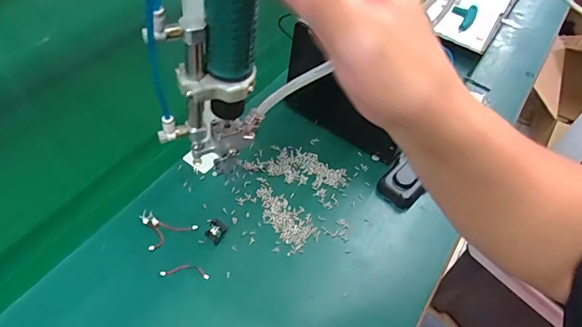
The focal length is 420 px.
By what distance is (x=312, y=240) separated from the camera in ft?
1.636

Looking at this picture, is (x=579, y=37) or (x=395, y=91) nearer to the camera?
(x=395, y=91)

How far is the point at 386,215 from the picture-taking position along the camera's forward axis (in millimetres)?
534

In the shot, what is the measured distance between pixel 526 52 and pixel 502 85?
0.124 m

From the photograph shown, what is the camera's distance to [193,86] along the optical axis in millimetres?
292

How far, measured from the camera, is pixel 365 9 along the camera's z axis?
19.2 cm

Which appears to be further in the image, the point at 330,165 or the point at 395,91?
the point at 330,165

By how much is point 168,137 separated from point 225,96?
6.3 centimetres

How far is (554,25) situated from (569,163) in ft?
2.049

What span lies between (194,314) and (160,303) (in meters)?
0.037

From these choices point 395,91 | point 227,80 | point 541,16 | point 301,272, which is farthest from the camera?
point 541,16

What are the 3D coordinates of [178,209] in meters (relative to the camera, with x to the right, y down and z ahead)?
(-0.135, 0.055, 0.503)

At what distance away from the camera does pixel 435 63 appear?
22.2 cm

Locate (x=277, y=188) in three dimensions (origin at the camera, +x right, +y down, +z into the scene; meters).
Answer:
(-0.017, 0.032, 0.540)

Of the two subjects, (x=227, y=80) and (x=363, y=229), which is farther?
(x=363, y=229)

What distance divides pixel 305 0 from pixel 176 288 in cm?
35.8

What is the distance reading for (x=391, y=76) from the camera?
203mm

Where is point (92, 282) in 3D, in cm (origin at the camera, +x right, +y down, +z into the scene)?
(-21.0, 12.6, 44.6)

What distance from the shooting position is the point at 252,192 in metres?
0.533

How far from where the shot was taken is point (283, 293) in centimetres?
47.7

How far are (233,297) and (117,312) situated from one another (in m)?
0.120

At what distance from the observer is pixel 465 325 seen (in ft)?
3.471

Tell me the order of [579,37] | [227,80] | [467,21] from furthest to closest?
[579,37], [467,21], [227,80]
